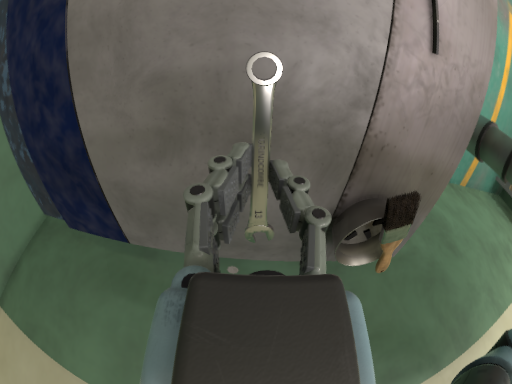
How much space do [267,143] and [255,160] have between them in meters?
0.016

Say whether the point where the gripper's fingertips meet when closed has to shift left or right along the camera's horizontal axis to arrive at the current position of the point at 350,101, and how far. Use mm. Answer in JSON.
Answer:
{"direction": "right", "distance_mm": 107}

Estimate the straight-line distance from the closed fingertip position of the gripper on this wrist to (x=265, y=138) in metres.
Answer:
0.028

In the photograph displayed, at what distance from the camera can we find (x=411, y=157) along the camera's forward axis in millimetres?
234

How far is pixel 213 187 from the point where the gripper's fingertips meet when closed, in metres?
0.055

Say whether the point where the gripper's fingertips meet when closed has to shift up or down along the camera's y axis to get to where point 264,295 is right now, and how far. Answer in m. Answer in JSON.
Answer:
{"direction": "down", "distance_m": 0.031}

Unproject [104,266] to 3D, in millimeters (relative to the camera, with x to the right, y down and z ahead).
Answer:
(-467, 229, 452)

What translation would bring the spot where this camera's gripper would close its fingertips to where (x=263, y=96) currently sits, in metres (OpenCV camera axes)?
(0.002, -0.046, -0.034)

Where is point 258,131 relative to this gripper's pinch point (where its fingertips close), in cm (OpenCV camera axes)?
(-0.1, -2.7, -1.9)

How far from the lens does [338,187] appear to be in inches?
10.80

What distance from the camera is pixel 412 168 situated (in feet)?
0.807

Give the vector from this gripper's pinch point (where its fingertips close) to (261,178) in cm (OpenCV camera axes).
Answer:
(0.1, 0.2, 0.5)

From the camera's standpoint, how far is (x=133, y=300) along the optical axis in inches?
15.69

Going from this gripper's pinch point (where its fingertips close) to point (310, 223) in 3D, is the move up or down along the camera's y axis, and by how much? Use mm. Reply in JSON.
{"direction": "down", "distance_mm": 29}

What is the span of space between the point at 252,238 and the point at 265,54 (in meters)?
0.164

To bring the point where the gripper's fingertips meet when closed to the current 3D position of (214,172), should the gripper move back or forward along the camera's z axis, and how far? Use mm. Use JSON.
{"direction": "back", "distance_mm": 37}

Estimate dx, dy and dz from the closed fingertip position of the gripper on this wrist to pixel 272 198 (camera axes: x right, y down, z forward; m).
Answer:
(0.021, 0.022, 0.145)

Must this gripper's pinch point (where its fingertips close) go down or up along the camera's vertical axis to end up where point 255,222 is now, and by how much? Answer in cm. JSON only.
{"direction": "down", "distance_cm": 4.1}

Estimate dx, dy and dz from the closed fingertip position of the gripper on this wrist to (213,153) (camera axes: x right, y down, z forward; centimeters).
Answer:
(-5.7, -3.6, 9.9)
